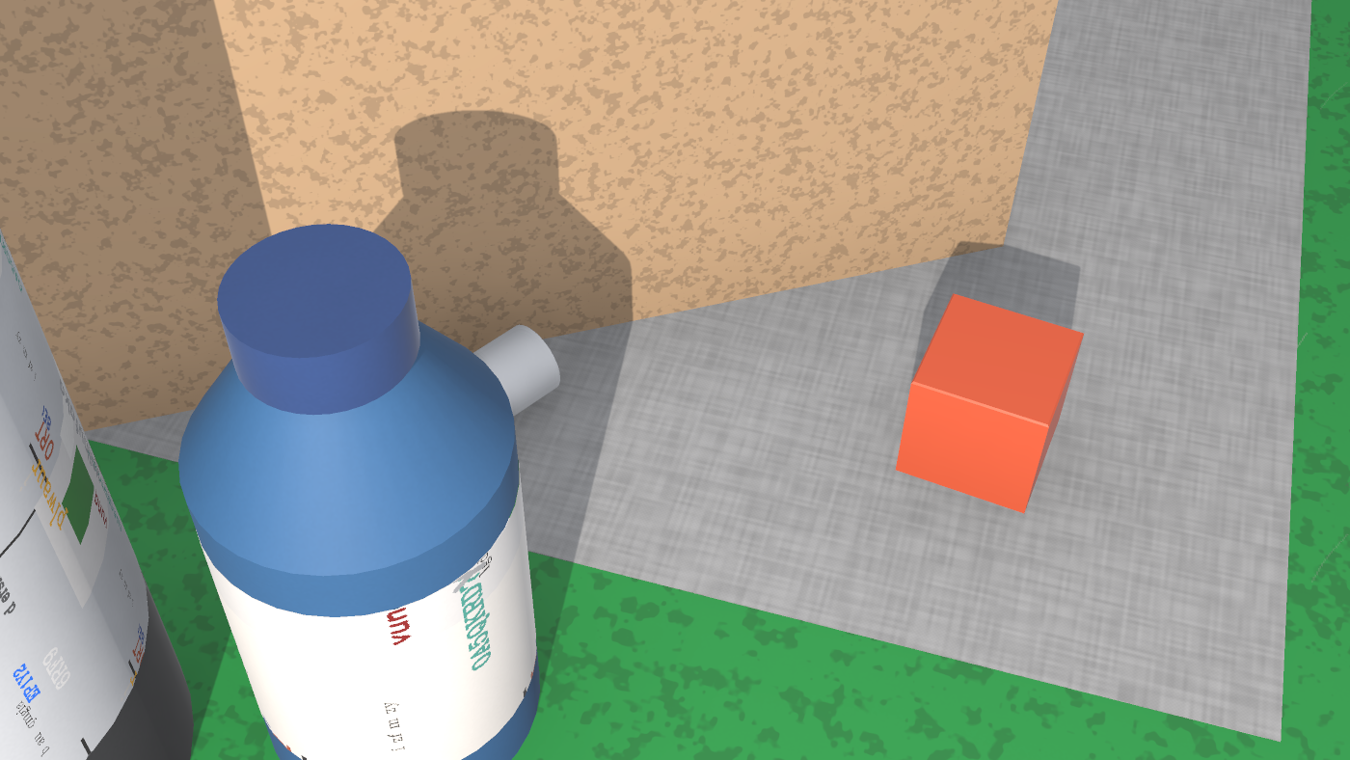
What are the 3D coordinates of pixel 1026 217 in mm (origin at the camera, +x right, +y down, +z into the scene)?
(98, -45, 438)

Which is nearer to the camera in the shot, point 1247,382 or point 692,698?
point 692,698

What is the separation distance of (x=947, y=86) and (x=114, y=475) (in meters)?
0.221

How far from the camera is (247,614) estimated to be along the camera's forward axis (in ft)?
0.890

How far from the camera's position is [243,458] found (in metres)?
0.252

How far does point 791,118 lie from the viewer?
0.374m

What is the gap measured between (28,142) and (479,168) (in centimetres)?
9.5

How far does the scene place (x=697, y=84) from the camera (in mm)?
358

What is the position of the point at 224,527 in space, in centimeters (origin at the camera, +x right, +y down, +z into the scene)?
(-7.4, 2.4, 25.6)

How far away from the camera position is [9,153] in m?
0.320

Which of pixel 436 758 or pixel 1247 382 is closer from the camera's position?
pixel 436 758

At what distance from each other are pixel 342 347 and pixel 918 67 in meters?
0.188

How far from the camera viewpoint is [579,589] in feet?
1.155

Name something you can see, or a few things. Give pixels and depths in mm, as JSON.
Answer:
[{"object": "bottle", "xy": [363, 511], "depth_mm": 251}]

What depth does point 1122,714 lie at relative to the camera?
33.2 cm

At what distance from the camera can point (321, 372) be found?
238 mm

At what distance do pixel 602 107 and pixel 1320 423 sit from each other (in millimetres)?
193

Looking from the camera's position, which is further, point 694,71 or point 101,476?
point 694,71
